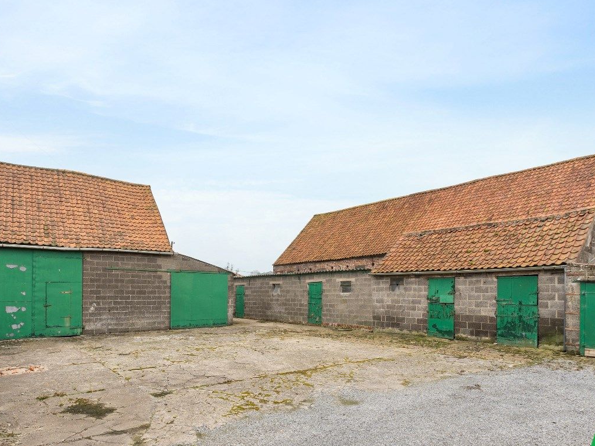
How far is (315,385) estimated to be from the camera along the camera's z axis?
23.8 feet

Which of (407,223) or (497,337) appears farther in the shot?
(407,223)

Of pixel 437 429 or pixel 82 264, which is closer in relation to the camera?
pixel 437 429

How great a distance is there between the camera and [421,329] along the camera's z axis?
14.4 meters

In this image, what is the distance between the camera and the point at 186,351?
1097 cm

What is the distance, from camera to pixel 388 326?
50.7ft

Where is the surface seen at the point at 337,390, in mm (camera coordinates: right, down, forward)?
(609, 2579, 6905)

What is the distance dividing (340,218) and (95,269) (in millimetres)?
16135

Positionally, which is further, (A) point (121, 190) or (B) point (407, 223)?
(B) point (407, 223)

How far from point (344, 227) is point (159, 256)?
12719mm

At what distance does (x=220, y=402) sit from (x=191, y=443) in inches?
64.0

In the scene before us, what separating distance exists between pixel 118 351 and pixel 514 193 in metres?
16.9

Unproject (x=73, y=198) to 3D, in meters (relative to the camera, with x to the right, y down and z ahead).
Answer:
(-8.24, -0.85, 16.66)

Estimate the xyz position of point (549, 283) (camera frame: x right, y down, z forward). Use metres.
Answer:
(6.22, 1.54, 11.52)

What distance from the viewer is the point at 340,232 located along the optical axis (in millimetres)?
26357

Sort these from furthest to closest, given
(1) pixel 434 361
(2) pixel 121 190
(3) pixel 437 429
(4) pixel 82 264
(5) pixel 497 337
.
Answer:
(2) pixel 121 190
(4) pixel 82 264
(5) pixel 497 337
(1) pixel 434 361
(3) pixel 437 429

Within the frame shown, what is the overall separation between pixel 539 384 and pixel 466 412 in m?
2.55

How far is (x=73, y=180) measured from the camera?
57.3 ft

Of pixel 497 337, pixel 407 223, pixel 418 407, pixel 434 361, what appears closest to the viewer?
pixel 418 407

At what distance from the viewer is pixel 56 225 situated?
1504cm

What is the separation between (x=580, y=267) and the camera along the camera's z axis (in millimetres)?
11386

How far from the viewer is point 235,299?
22.6m

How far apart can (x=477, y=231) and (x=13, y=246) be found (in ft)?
47.3
